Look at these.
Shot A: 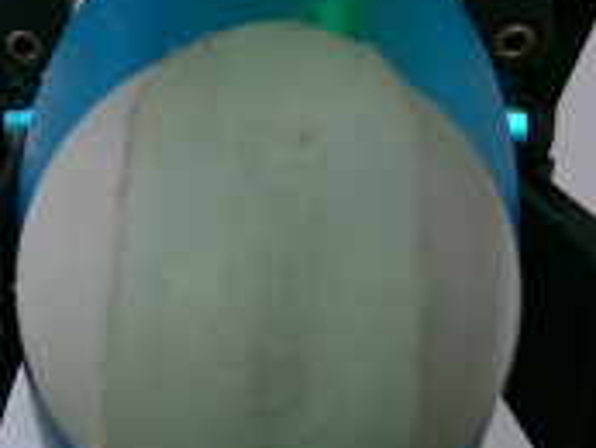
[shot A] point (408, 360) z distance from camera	3 in
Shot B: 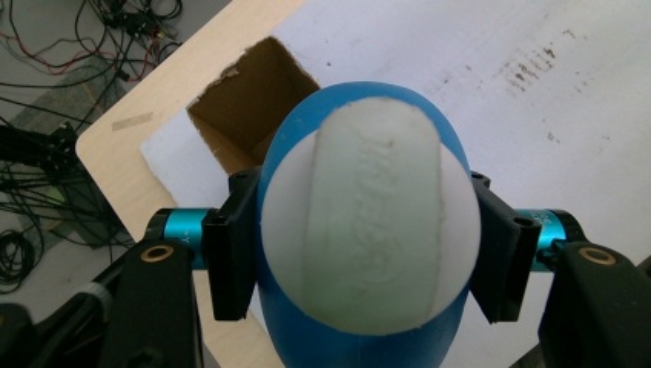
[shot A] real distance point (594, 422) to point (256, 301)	2 in
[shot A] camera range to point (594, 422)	3 in
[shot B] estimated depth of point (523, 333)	15 in
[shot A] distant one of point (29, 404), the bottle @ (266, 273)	point (29, 404)
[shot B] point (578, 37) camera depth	16 in
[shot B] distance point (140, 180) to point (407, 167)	20 in
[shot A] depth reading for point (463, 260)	3 in
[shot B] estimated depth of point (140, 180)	19 in
